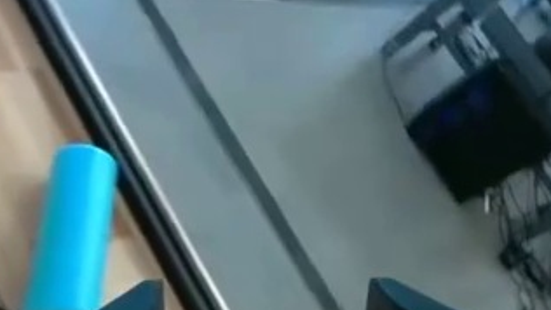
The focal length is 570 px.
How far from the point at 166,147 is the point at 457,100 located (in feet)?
4.682

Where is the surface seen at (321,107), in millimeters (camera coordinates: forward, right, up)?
(2395, 183, 193)

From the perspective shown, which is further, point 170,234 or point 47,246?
point 170,234

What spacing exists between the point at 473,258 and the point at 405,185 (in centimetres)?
43.3

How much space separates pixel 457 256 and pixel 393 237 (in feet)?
1.270

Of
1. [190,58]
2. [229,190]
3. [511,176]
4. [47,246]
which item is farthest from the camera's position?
[511,176]

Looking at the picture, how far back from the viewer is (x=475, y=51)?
9.624ft

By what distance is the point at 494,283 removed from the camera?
2476 mm

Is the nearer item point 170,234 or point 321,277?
point 170,234

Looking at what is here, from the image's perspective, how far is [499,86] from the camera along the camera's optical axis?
246.3 cm

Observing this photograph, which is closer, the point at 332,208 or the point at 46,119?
the point at 46,119

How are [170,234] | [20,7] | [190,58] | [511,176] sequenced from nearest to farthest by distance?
[170,234]
[20,7]
[190,58]
[511,176]

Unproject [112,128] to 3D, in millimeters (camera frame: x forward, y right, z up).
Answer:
(483, -141, 23)

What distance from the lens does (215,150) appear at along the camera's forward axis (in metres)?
1.849

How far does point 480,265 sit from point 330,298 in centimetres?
97.1

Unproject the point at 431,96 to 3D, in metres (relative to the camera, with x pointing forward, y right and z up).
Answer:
(3.063, 0.798, 0.295)

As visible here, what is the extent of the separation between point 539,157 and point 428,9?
891 mm

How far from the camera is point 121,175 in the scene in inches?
18.37

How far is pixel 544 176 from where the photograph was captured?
279.8cm

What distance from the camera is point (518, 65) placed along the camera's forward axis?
2512 millimetres

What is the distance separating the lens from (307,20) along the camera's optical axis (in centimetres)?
272.0

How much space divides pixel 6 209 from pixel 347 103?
2.215 metres

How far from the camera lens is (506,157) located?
2487mm
